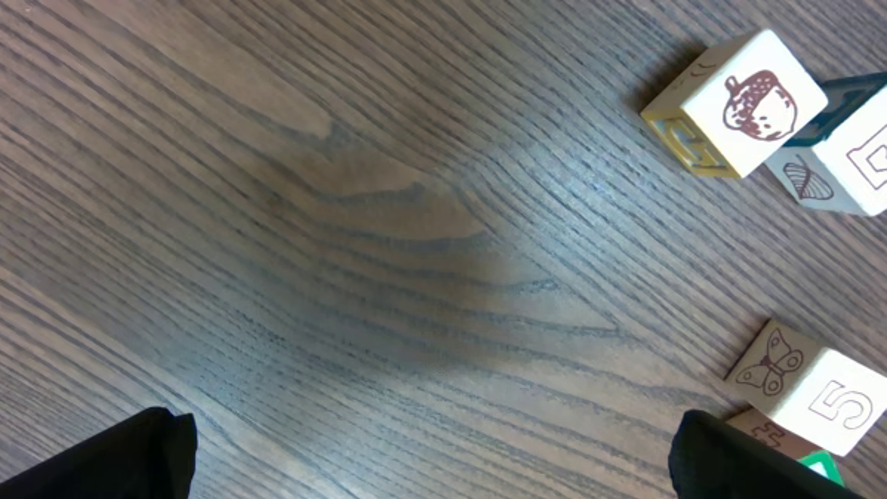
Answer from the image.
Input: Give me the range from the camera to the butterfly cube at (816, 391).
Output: I'd say 6.2 inches.
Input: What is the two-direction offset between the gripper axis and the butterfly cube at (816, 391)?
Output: Go 5.3 inches to the right and 1.4 inches down.
